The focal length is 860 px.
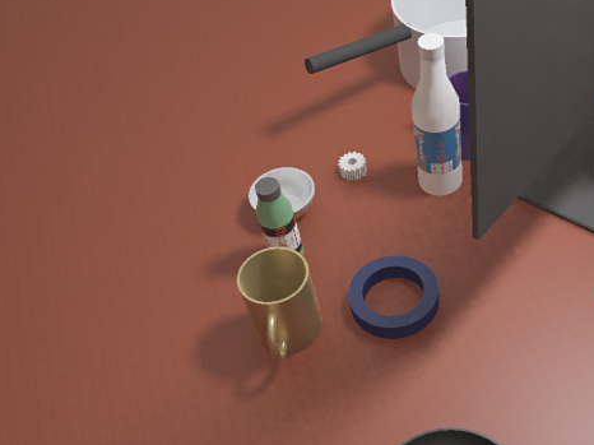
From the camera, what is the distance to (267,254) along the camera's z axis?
40.26 inches

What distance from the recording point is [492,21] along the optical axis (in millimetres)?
737

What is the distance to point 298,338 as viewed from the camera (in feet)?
3.35

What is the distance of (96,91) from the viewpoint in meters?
1.45

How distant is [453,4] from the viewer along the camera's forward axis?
1389 mm

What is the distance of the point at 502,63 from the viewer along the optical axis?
2.574ft

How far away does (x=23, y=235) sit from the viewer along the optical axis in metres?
1.26

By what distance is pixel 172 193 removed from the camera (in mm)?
1262
